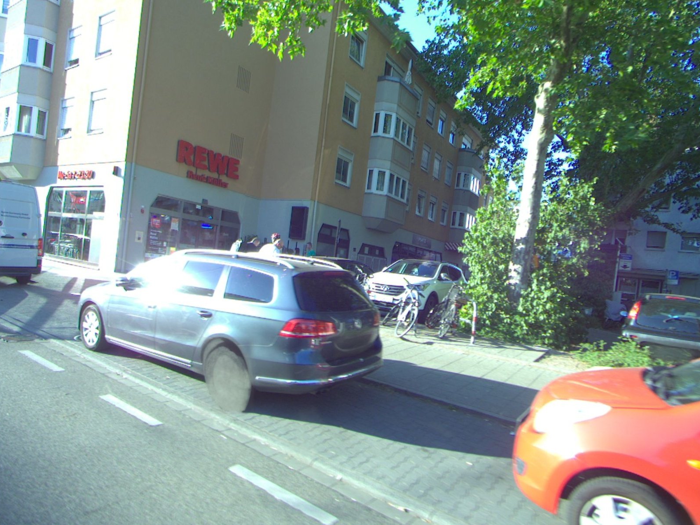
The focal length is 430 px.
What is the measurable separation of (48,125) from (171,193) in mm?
7143

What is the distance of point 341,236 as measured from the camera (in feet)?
68.3

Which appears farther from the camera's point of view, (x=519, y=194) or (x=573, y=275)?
(x=573, y=275)

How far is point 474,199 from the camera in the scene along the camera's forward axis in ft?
108

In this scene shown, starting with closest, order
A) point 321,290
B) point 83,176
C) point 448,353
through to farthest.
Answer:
point 321,290 < point 448,353 < point 83,176

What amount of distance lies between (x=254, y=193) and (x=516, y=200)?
12504 mm

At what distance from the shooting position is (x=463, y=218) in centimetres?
3293

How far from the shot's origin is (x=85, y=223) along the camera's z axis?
15981mm

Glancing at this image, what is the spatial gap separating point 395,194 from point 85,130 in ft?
47.7

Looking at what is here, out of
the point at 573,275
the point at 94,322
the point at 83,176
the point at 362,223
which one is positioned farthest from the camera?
the point at 362,223

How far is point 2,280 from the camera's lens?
12.0 m

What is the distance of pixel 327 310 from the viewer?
486cm

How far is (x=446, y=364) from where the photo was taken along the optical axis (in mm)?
6701

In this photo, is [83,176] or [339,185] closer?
[83,176]

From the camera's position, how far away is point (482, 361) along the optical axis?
7.11 m

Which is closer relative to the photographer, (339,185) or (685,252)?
(339,185)

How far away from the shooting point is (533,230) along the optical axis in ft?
30.9

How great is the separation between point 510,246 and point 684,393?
28.5 ft

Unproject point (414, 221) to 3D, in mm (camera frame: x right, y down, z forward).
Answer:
(4002, -2470, 27058)

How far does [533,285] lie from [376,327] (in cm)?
615

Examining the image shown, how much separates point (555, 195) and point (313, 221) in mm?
10236

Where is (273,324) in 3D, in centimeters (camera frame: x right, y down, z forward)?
(-72, 56, 401)

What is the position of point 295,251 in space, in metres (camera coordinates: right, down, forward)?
(-2.12, -0.40, 16.83)
